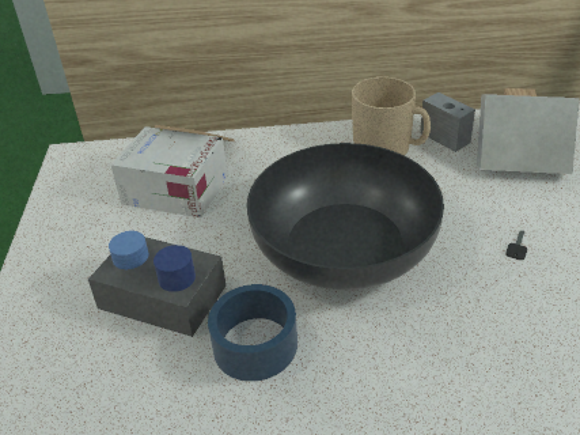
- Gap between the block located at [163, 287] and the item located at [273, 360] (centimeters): 2.6
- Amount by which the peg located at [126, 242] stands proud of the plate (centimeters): 2.3
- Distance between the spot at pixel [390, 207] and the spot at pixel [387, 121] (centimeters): 13.7
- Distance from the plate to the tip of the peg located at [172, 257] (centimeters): 3.2
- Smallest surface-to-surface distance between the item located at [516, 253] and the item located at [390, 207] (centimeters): 10.0
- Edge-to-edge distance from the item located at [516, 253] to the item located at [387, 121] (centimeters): 20.6
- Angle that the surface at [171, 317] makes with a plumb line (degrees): 0
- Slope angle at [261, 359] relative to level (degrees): 90
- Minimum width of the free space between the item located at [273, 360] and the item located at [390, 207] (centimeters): 2.5
